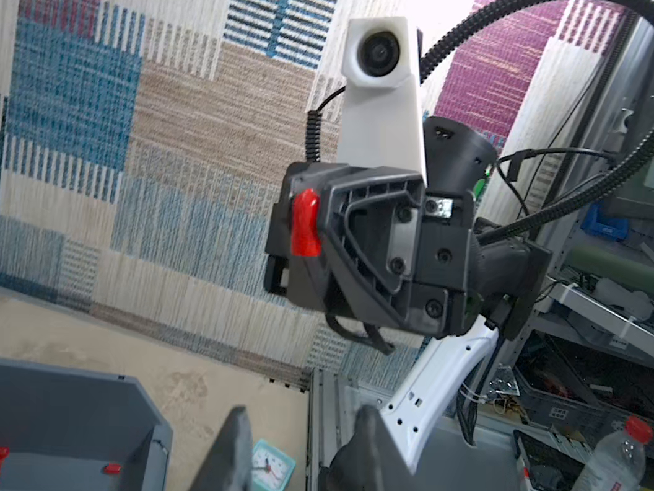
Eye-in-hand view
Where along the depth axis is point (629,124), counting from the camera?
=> 51.9 cm.
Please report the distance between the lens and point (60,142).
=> 67.3 cm.
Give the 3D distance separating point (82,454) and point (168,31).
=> 55.7 cm.
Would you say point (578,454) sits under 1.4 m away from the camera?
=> Yep.
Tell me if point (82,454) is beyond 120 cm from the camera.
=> Nope.
